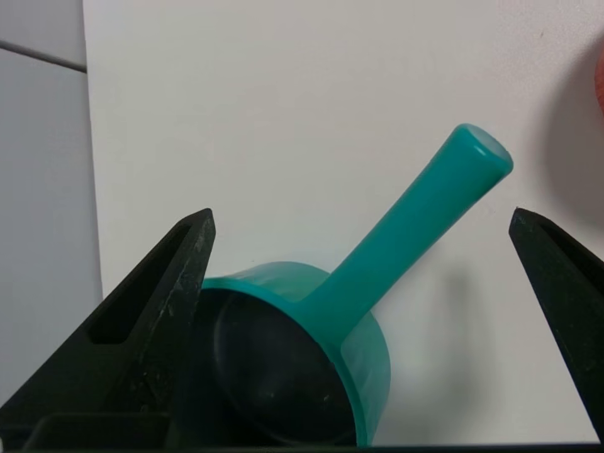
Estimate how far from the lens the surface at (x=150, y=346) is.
The estimated depth of the surface at (x=150, y=346) from the camera is 0.079 m.
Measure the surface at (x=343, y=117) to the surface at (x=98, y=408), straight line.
Straight-line distance, the surface at (x=343, y=117) to the surface at (x=98, y=408): 0.167 m.
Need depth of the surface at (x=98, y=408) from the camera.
The camera sees the surface at (x=98, y=408) at a depth of 0.064 m.
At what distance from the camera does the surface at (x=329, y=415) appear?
Looking through the camera, the surface at (x=329, y=415) is about 0.215 m away.
